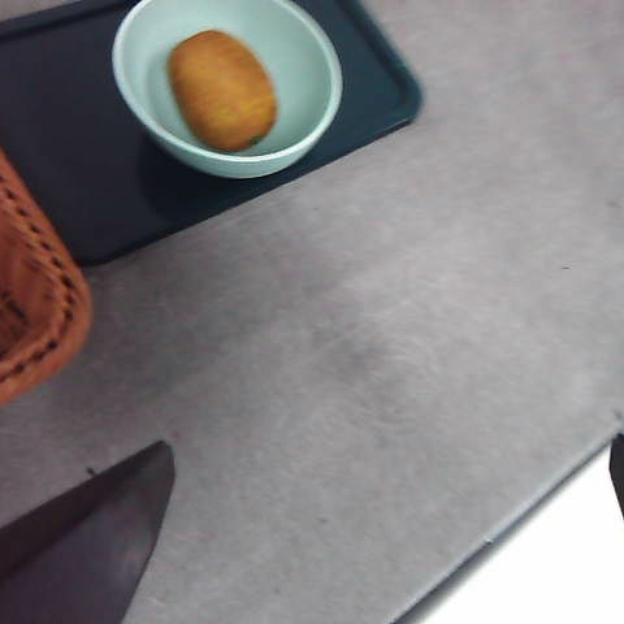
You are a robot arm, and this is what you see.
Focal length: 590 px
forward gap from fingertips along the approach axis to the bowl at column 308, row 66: 29.4 cm.
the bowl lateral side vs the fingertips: Left.
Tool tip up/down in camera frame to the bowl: Up.
